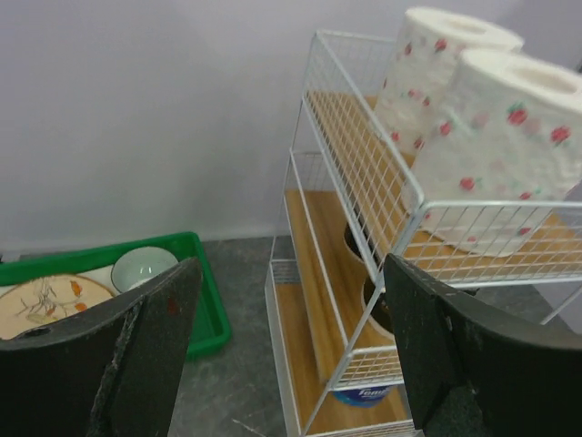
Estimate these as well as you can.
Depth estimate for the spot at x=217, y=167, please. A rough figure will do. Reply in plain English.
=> The estimated depth of the spot at x=217, y=167 from the camera is 0.69 m.
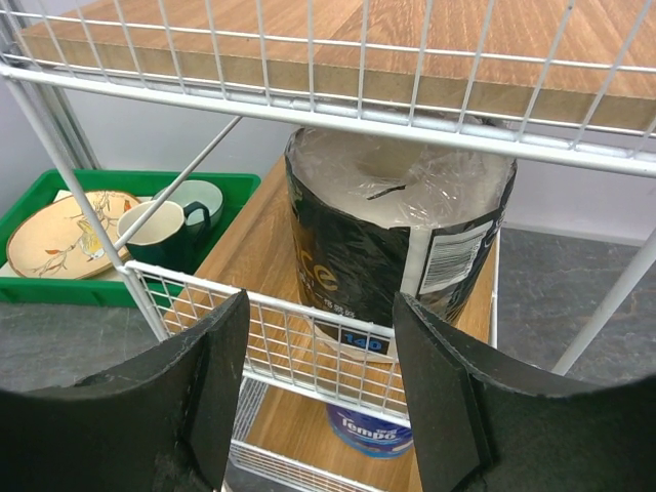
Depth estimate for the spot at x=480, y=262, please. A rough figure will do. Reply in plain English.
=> The estimated depth of the spot at x=480, y=262 from the camera is 0.18 m.
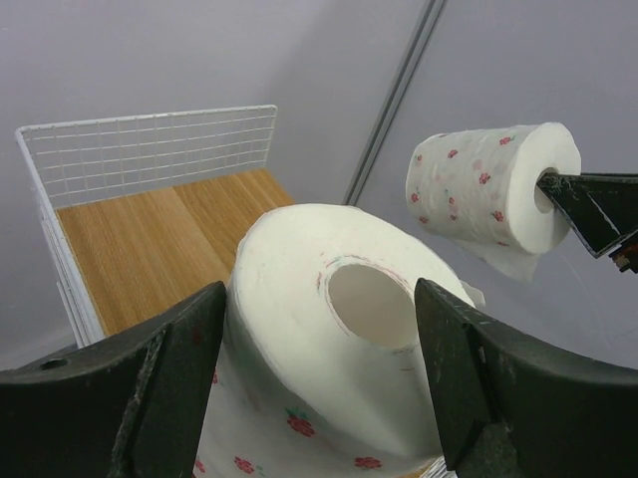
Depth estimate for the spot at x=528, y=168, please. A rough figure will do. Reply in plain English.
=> The estimated depth of the spot at x=528, y=168 from the camera is 0.30 m.
